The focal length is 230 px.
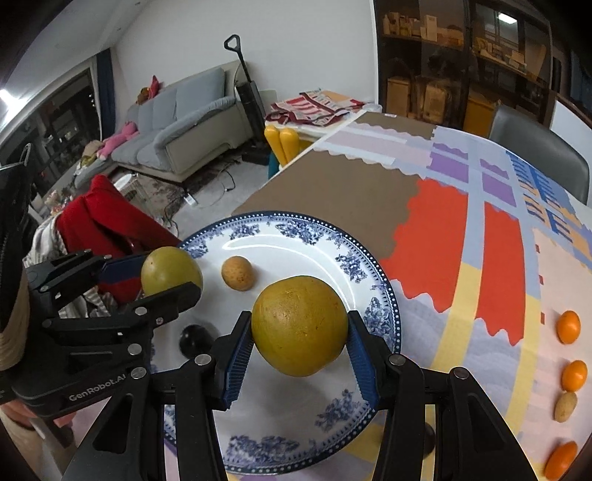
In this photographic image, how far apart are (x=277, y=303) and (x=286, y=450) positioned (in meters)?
0.092

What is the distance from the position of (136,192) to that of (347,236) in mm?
1348

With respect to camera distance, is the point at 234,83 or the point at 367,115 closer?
the point at 367,115

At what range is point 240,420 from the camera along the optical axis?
0.115m

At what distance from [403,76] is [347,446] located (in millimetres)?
1347

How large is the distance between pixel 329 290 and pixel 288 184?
7.66 inches

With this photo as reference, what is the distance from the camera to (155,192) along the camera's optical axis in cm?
181.3

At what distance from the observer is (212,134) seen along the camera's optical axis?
1.497 metres

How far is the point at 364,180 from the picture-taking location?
260mm

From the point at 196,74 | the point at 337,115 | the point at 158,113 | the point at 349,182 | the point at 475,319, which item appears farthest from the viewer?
the point at 158,113

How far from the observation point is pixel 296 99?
1165mm

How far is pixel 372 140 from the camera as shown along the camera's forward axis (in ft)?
1.088

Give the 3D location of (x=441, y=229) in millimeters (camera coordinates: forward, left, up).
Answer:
(199, -144, 26)

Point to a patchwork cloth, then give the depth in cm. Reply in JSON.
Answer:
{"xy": [436, 237], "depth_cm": 19.4}

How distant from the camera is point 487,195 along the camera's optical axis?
224 mm

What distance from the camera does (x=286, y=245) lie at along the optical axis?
0.200m

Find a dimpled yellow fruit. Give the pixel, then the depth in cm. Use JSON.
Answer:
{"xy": [300, 326], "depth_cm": 9.3}

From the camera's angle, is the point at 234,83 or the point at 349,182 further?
the point at 234,83

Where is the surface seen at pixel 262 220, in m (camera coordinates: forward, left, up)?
(0.217, 0.035, 0.033)
